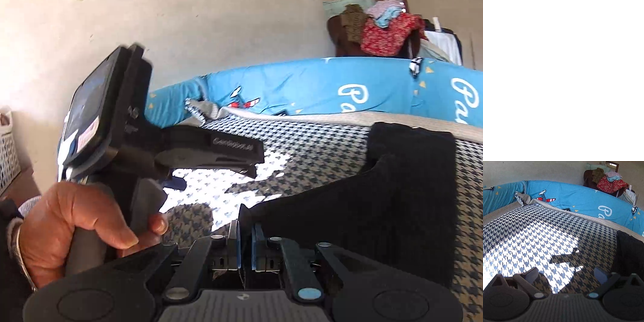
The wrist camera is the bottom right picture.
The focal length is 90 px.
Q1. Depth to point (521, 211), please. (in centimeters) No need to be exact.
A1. 45 centimeters

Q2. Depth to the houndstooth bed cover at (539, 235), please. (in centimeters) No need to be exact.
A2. 33 centimeters

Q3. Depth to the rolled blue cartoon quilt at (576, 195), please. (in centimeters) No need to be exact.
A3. 48 centimeters

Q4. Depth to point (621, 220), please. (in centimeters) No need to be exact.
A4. 44 centimeters

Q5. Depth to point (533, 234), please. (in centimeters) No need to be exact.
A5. 32 centimeters

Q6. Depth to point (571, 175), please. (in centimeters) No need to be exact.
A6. 103 centimeters

